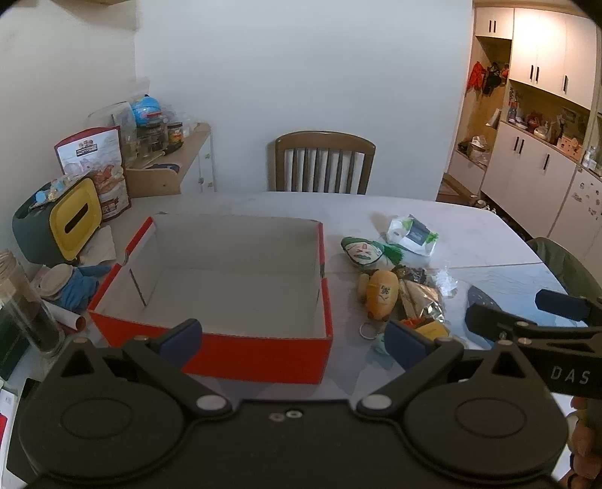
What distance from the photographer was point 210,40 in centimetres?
86.4

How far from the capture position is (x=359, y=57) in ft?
3.29

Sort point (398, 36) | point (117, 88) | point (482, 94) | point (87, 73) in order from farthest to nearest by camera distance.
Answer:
point (482, 94)
point (398, 36)
point (117, 88)
point (87, 73)

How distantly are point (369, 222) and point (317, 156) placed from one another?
0.68 metres

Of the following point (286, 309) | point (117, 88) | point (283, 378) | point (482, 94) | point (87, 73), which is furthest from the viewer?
point (482, 94)

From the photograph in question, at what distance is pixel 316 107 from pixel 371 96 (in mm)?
276

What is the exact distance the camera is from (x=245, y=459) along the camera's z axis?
43mm

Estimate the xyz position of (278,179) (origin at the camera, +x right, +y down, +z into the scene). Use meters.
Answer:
(-0.078, -0.336, 1.205)

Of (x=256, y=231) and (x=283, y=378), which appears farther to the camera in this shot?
(x=256, y=231)

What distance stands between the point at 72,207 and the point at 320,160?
39.93 inches

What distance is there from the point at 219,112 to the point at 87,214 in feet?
2.71

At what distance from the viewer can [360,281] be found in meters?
0.44

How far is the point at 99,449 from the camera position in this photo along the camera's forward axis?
1.42 inches

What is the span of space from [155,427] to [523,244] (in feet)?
2.96

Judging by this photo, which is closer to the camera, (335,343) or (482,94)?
(335,343)

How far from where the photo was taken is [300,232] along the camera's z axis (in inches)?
16.55

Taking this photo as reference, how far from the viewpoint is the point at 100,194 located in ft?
1.70

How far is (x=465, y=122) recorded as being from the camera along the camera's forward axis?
1921 mm

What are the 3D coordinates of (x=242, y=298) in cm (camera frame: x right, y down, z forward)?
(-8.1, 6.4, 41.6)

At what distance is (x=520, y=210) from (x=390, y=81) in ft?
4.43

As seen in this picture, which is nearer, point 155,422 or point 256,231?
point 155,422

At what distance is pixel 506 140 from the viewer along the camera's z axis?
1.52 m

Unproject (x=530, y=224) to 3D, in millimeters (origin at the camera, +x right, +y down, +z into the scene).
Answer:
(1657, -225, 1455)
